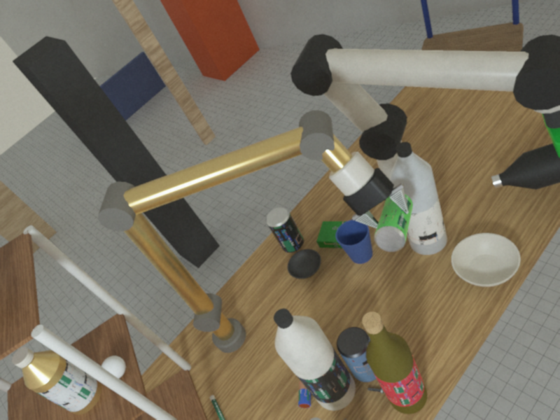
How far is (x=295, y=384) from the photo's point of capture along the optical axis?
1075mm

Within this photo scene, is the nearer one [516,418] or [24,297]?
[24,297]

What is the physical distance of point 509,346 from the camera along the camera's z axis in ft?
5.79

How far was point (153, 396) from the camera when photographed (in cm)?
118.4

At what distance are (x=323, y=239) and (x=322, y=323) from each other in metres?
0.23

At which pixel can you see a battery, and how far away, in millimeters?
(304, 396), 1023 millimeters

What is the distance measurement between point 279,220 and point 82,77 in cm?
112.5

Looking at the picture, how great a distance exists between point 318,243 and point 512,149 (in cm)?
56.1

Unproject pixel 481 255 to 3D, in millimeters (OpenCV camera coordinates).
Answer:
(455, 102, 1108)

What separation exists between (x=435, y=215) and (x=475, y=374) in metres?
0.95

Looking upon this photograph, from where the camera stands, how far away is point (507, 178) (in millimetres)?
1113

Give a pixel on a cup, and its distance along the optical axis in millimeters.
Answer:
[353,236], 1235 millimeters

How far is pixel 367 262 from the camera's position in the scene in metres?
1.22

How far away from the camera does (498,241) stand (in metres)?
1.09

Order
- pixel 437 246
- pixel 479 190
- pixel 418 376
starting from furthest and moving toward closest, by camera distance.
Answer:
pixel 479 190
pixel 437 246
pixel 418 376

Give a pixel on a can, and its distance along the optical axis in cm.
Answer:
(355, 352), 93.9 cm

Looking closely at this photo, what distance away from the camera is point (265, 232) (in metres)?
2.60

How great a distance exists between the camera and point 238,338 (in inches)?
46.19

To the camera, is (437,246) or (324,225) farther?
(324,225)

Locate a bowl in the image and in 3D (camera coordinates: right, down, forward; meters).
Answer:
[486,260], at (0.461, 0.112, 1.097)

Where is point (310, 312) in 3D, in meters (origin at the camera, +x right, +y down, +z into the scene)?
(0.073, 0.247, 1.183)
